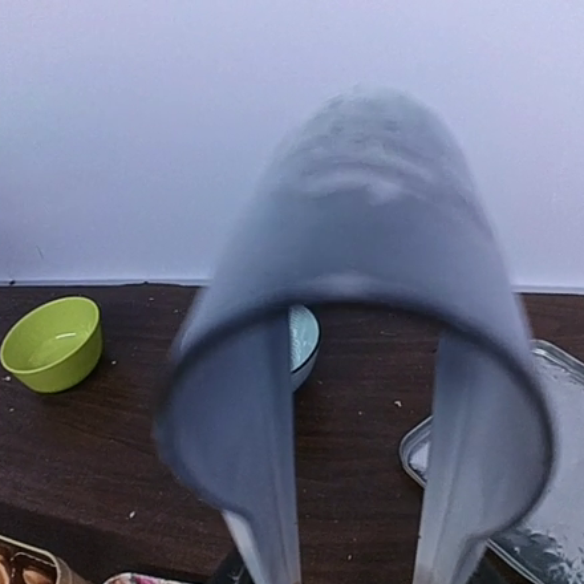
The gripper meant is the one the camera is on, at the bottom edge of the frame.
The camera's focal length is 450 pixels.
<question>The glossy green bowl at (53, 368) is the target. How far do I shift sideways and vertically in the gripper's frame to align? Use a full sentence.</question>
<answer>Aligning the claw with the glossy green bowl at (53, 368) in gripper coordinates takes 0.26 meters left and 0.09 meters down.</answer>
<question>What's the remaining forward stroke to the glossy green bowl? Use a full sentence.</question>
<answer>The approach-axis offset between the TCP and the glossy green bowl is 0.23 meters.</answer>
